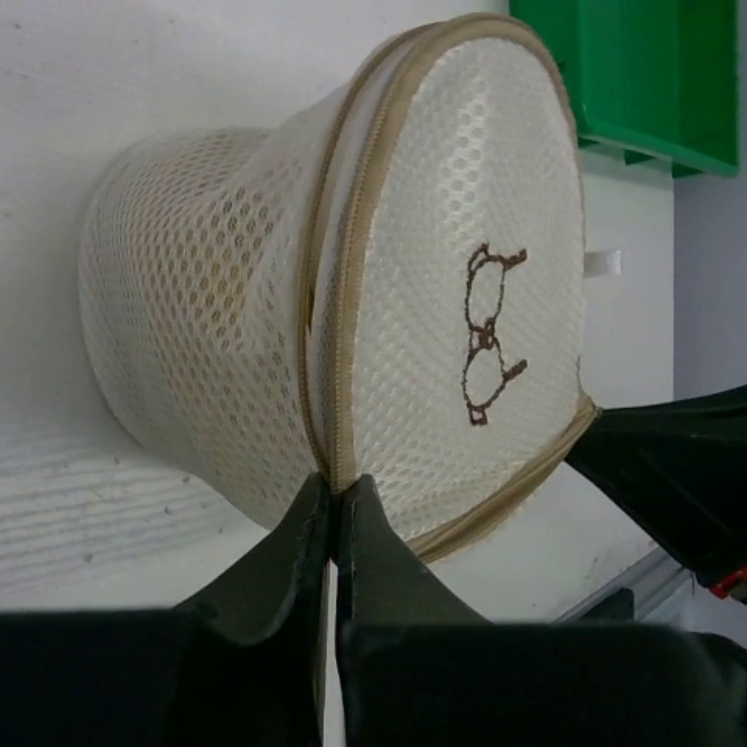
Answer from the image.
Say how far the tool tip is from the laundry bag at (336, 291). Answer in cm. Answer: I'd put it at 4.8 centimetres.
